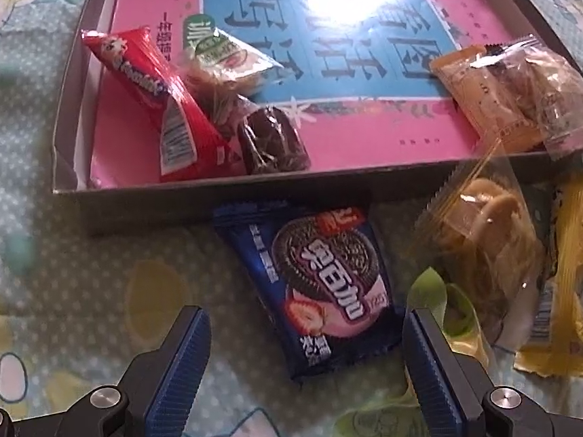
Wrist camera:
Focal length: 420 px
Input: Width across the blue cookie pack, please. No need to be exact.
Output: 5 cm
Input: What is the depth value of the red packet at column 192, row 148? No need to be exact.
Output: 17 cm
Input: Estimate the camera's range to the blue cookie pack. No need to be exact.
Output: 16 cm
